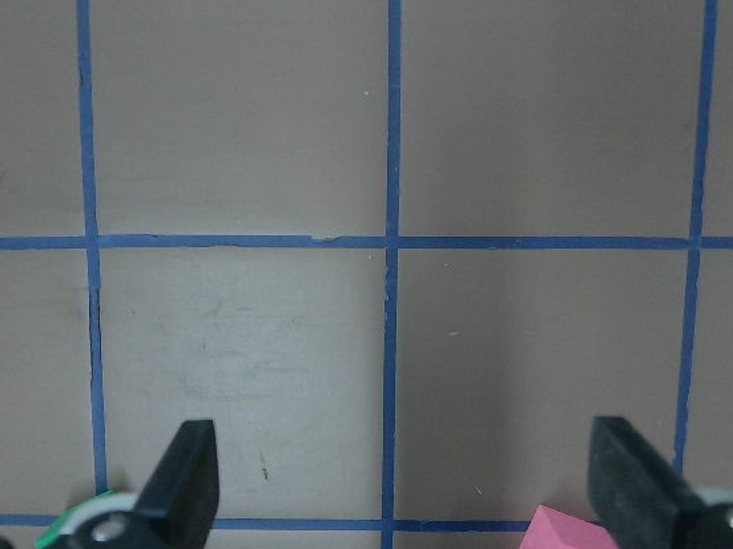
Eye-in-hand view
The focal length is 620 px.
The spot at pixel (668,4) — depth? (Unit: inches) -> 18.7 inches
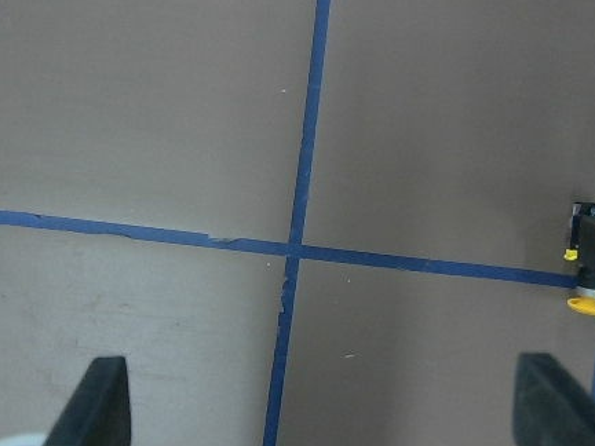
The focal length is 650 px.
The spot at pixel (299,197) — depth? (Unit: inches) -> 18.5 inches
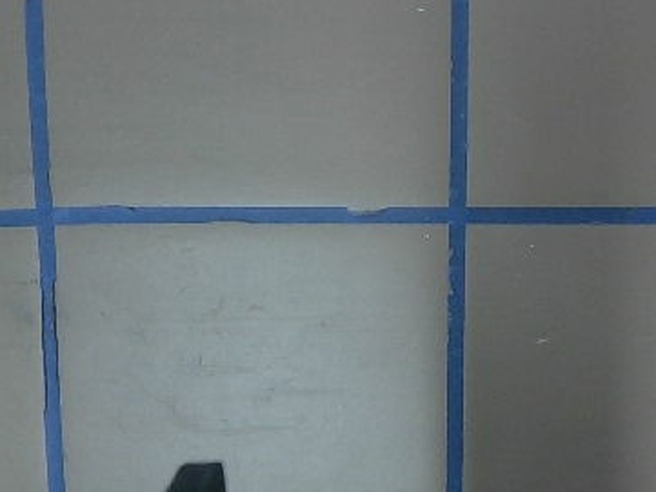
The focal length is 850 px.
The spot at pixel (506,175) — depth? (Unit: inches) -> 18.9 inches
